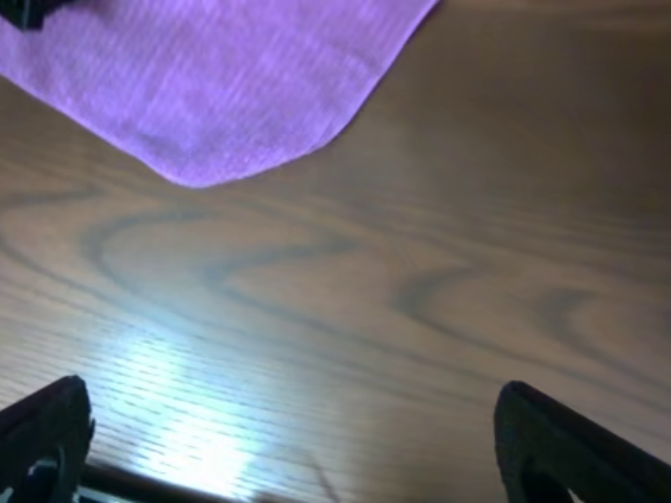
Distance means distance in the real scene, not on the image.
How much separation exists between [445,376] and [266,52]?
26.1 centimetres

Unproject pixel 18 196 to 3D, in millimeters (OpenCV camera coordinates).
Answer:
(-248, -43, 329)

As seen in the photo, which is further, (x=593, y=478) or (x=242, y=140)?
(x=242, y=140)

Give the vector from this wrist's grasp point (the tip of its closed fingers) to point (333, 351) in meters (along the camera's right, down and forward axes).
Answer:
(0.008, 0.035, 0.225)

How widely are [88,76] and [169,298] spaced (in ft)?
0.593

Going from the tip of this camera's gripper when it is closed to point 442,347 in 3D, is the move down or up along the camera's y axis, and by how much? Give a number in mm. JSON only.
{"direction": "down", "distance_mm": 31}

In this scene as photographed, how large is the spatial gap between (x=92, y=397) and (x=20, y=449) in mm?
300

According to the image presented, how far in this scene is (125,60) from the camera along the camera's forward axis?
326 mm

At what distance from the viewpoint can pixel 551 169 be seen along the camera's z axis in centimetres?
32.1

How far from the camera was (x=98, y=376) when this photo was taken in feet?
1.059

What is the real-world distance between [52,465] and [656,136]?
37.6 cm

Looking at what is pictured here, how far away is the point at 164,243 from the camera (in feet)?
1.067

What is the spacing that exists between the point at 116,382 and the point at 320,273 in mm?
173

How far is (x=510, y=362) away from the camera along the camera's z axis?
31.7cm

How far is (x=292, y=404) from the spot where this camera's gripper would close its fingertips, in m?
0.237

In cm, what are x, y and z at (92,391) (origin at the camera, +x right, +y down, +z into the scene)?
(-18.2, 10.6, 32.3)

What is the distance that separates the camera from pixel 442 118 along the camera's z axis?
0.324 m

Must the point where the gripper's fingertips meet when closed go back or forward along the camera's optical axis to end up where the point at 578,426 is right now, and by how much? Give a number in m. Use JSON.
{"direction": "back", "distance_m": 0.019}

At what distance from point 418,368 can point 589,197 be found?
0.161m

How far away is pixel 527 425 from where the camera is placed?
0.086m

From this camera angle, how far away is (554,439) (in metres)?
0.078

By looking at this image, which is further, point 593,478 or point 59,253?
point 59,253

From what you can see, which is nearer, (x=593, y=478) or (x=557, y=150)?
(x=593, y=478)

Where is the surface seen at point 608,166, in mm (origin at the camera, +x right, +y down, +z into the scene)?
(181, -56, 320)

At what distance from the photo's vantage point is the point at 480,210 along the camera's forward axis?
32.1 cm
